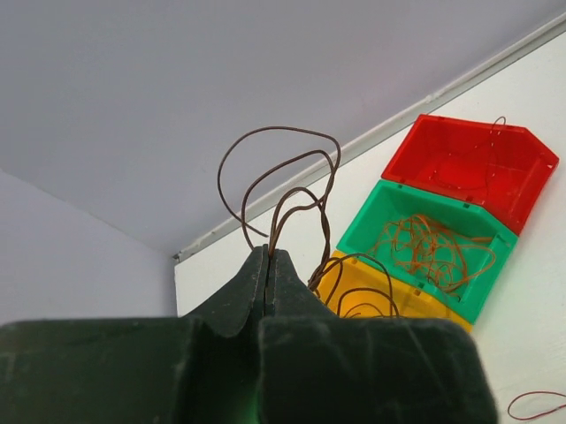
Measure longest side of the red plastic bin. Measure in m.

0.178

